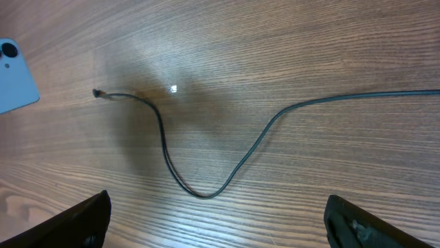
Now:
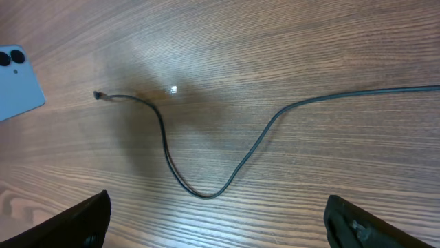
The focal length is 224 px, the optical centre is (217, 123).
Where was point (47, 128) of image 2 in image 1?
[45, 125]
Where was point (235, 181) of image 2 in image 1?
[233, 181]
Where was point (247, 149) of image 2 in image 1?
[245, 149]
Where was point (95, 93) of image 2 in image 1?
[94, 91]
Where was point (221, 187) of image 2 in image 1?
[219, 187]
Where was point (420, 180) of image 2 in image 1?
[417, 183]
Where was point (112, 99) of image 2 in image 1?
[111, 97]
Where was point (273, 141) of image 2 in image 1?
[272, 142]
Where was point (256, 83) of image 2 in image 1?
[256, 83]
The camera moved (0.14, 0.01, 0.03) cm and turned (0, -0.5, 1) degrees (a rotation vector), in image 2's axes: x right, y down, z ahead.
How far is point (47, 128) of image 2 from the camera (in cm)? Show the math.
In image 1: (45, 125)
Lens distortion: small
Without the rotation = (45, 125) rotated by (0, 0.5, -1) degrees = (48, 128)
Disparity in x = 48 - 47 = 1 px, too small to triangulate
Depth by eye ≈ 50.2 cm
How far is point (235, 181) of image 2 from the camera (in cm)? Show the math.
In image 1: (233, 181)
Lens distortion: small
Without the rotation = (233, 181) rotated by (0, 0.5, -1) degrees = (236, 181)
Disparity in x = 236 - 235 = 1 px, too small to triangulate
Depth by eye ≈ 28.6 cm
